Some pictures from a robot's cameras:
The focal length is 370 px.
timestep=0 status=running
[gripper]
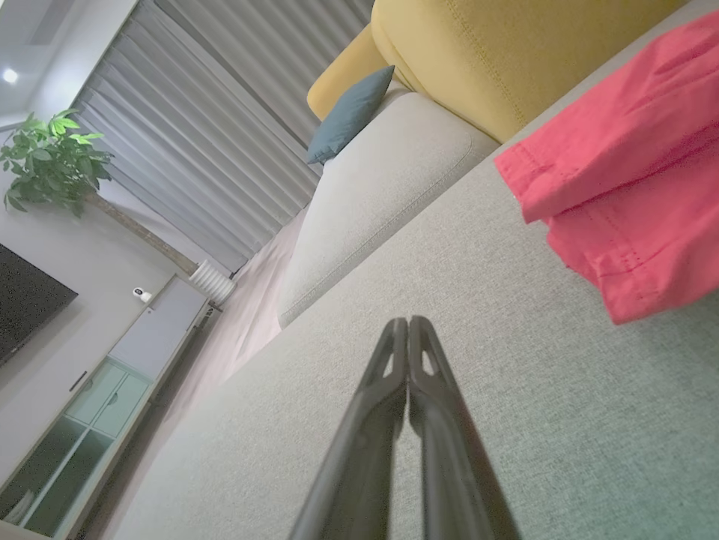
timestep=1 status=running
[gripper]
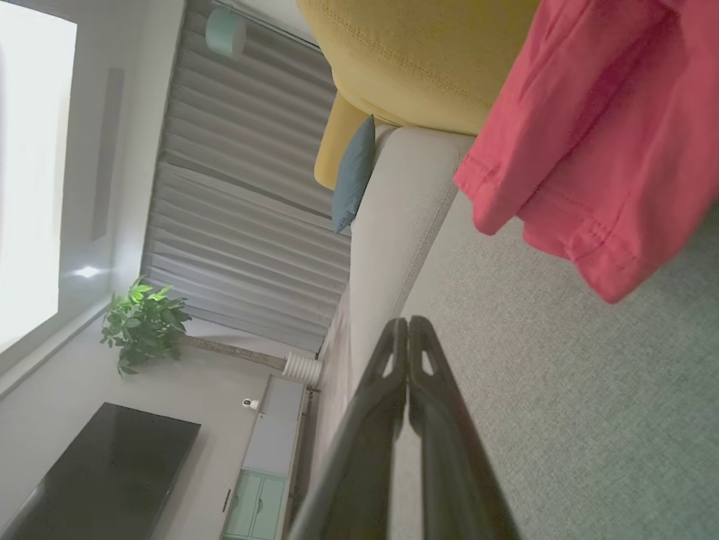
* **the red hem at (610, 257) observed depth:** 11 cm.
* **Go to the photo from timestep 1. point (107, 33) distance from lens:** 300 cm.
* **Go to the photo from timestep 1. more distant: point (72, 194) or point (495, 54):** Point (72, 194).
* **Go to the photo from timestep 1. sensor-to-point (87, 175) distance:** 335 cm.
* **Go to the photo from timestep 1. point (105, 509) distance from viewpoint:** 220 cm.
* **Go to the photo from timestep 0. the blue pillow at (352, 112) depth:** 168 cm.
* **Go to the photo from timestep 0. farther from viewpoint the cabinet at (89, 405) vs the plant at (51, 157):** The plant.
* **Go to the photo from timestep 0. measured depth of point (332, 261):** 72 cm.
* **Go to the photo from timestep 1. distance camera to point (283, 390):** 326 cm.
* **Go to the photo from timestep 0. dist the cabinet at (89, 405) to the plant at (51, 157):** 200 cm.
